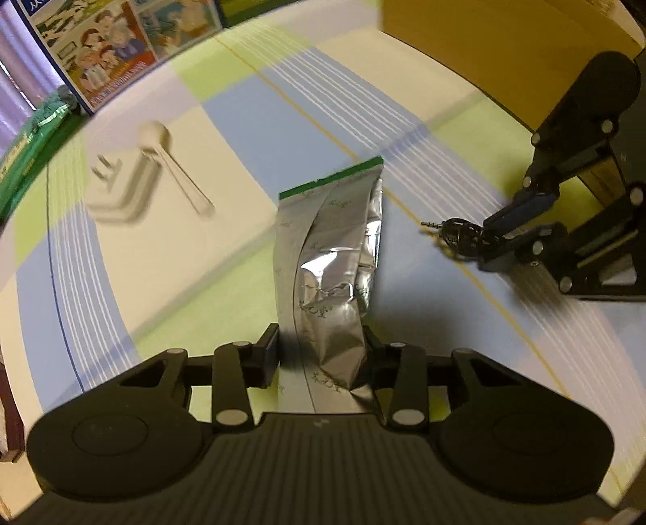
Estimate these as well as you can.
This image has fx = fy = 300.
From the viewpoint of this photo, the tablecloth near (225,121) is 10 inches away.
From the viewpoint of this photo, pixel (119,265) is 8 inches away.
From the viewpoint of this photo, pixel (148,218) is 8 inches away.
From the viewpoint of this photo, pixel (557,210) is 8 inches away.
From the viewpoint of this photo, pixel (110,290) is 8 inches away.
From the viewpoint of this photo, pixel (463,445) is 2 inches away.
